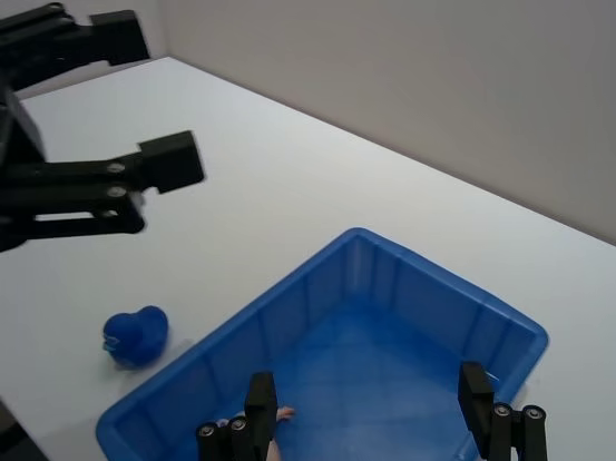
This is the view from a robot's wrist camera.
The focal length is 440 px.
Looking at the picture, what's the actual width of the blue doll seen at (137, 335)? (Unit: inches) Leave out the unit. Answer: 1.9
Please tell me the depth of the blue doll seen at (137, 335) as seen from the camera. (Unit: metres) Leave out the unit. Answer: 0.339
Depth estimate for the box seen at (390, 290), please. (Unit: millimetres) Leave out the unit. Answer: 380
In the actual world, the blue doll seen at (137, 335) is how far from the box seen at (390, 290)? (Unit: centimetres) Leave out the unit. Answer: 20.6
